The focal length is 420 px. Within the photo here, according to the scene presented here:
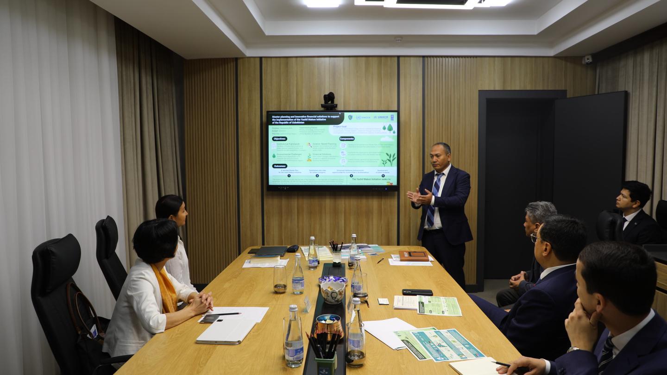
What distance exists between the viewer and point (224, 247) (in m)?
4.97

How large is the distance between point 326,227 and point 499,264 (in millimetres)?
2307

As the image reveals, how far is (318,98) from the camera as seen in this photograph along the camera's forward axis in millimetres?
4801

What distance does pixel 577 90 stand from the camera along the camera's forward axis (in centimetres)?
482

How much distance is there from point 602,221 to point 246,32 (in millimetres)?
3742

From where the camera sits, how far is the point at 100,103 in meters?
3.54

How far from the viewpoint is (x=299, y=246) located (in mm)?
3686

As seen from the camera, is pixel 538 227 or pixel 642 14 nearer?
pixel 538 227

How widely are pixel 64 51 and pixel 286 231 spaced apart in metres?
2.77

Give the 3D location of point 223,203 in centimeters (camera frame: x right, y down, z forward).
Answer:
(-130, 19, 493)

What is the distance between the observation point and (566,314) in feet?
5.93

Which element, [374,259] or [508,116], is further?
[508,116]

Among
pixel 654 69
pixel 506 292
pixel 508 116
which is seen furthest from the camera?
pixel 508 116

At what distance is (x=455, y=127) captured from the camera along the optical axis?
479cm

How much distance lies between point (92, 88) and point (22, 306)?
1727 mm

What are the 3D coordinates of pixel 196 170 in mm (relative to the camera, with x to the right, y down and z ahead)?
(-1617, -205, 4930)

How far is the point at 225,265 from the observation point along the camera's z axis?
16.5 feet

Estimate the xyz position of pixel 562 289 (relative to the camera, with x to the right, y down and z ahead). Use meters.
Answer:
(1.00, 0.45, 1.83)

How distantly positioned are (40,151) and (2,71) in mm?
548

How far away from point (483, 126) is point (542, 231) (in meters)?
2.95

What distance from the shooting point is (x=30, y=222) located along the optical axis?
9.03 ft

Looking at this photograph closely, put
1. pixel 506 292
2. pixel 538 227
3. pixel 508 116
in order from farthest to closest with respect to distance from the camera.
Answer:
pixel 508 116
pixel 506 292
pixel 538 227

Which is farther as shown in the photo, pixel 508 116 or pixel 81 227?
pixel 508 116
